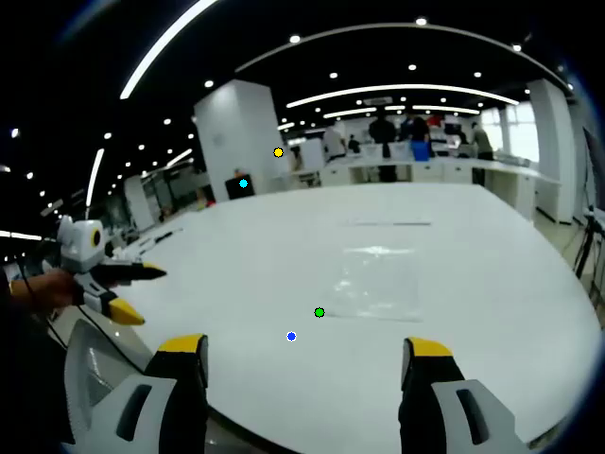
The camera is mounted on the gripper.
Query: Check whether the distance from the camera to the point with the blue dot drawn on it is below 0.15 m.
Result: No
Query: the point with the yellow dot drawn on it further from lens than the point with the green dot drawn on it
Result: Yes
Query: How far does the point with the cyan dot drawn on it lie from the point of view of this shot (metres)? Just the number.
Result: 2.49
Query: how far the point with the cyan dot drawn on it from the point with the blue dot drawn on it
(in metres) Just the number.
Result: 2.52
